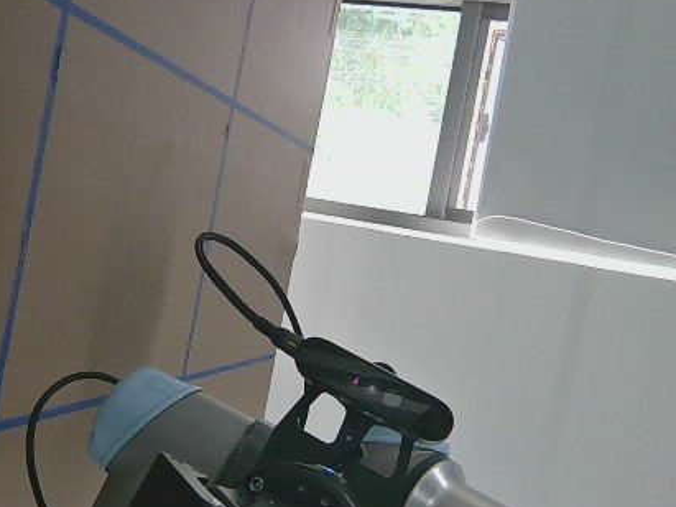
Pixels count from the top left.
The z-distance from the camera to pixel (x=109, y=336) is 0.86 meters.
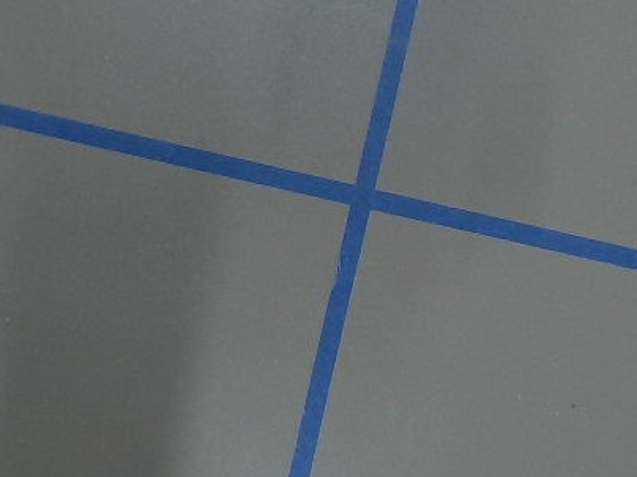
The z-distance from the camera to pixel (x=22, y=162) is 0.35 meters.
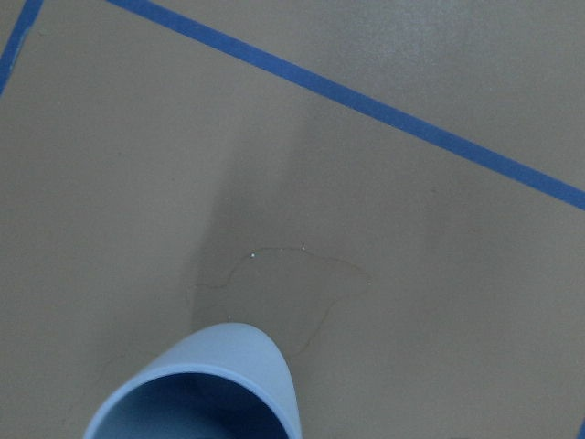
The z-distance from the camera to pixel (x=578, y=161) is 0.25 meters.
